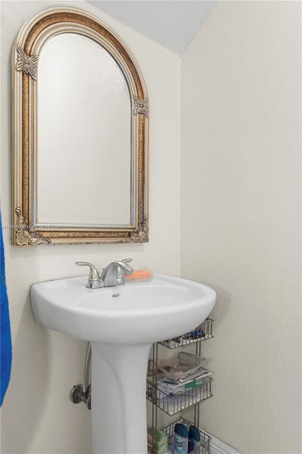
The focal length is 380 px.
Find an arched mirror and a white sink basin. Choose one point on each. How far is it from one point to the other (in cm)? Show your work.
Arched mirror: pixel (78, 133), depth ≈ 142.4 cm
White sink basin: pixel (122, 309), depth ≈ 105.9 cm
Difference across the image ≈ 61.9 cm
Depth difference = 142.4 - 105.9 = 36.5 cm
Distance = √(difference across the image² + depth difference²) = √(61.9² + 36.5²) = 71.9 cm
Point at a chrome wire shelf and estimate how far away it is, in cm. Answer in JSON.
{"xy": [178, 398], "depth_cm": 149.6}
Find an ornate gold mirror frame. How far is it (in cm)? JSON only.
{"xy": [29, 127], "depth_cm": 128.4}
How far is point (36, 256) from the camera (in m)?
1.325
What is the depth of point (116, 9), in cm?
152.1
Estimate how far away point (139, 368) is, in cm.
125.3
